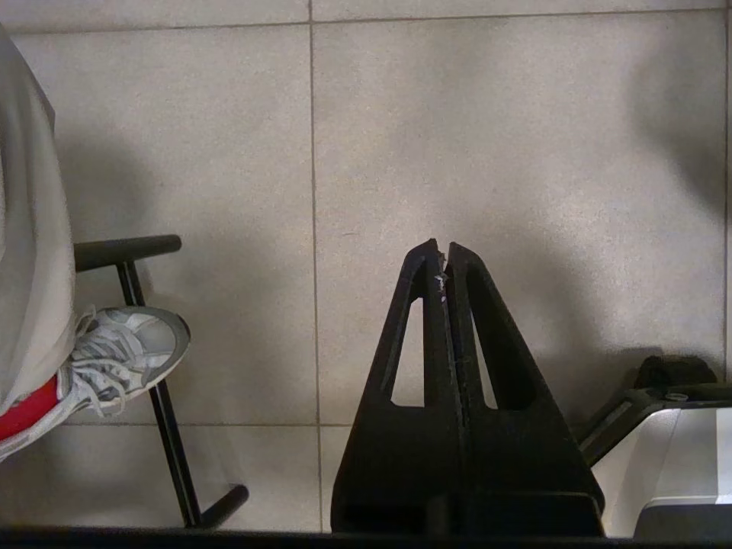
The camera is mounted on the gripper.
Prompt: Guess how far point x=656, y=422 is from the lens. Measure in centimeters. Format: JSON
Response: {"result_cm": 45.1}

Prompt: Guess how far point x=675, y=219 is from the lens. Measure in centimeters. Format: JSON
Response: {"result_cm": 67.0}

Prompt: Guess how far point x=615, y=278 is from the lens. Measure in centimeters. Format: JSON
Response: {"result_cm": 68.4}

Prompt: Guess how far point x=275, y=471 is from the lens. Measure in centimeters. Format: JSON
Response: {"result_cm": 75.0}

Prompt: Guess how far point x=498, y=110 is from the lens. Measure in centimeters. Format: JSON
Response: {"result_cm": 69.2}

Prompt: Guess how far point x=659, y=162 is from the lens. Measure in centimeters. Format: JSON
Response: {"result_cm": 66.9}

